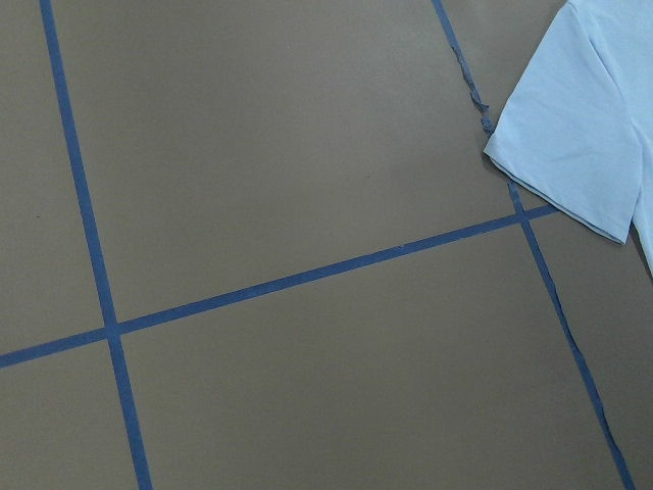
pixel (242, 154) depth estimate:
45.2 centimeters
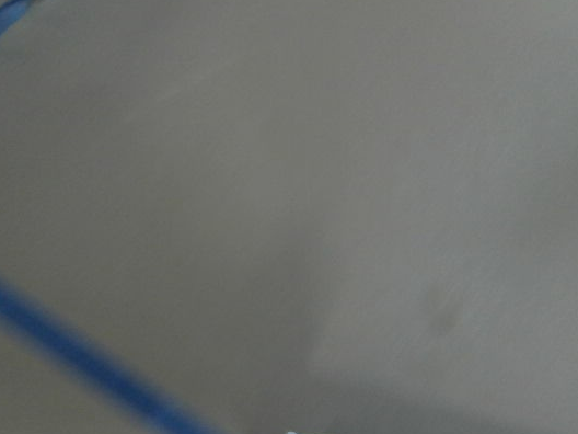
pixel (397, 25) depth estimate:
25.4 centimeters
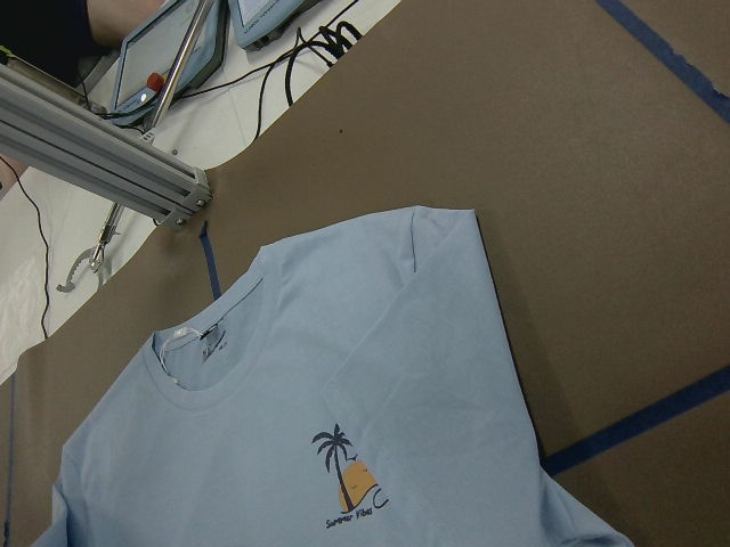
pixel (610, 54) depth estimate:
34.4 centimeters
